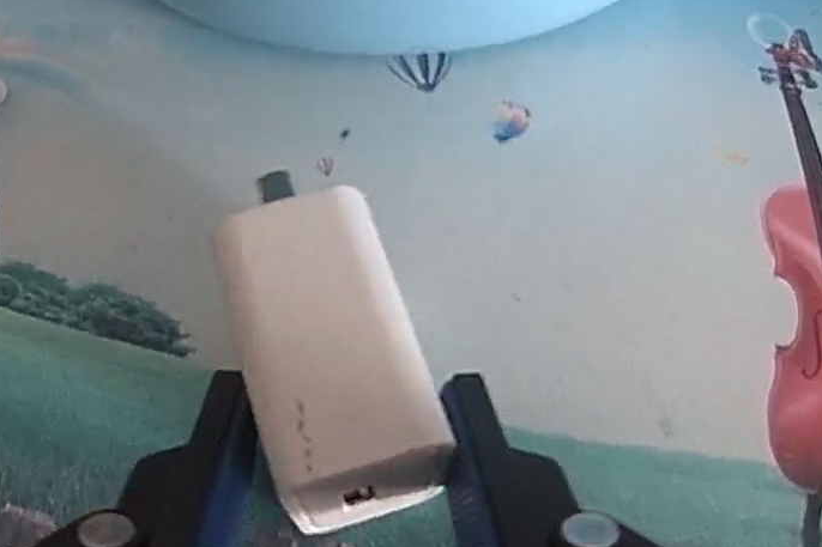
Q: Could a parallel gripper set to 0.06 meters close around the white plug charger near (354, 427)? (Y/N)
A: Y
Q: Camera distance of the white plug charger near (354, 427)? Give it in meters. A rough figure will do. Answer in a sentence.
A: The picture puts the white plug charger near (354, 427) at a depth of 0.11 meters.
